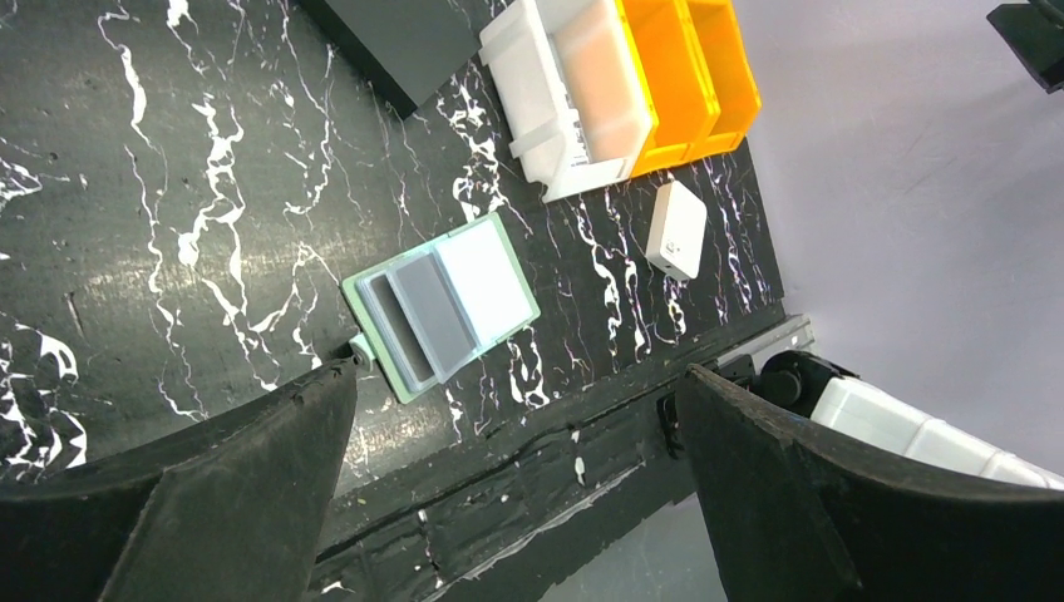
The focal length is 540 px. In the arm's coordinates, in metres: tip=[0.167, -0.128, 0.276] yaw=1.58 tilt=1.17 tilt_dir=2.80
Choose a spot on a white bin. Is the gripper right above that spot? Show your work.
White bin: at (548, 75)
Going straight down, the gripper lands at: (258, 385)
Offset right in the picture ≈ 0.184 m
Offset up in the picture ≈ 0.258 m
Picture right, in the arm's axes = (cos(yaw), sin(yaw)) = (cos(1.58), sin(1.58)) = (-0.009, 1.000)
Picture up, in the arm's axes = (-sin(yaw), cos(yaw)) = (-1.000, -0.009)
Move = offset right × picture right + offset up × picture up = 0.184 × (-0.009, 1.000) + 0.258 × (-1.000, -0.009) = (-0.260, 0.182) m
Target = tip + move = (0.167, -0.128) + (-0.260, 0.182) = (-0.093, 0.054) m
Distance to move = √((-0.260)² + 0.182²) = 0.317 m
Lined up (within 0.02 m)? 0.317 ≥ 0.02, so no
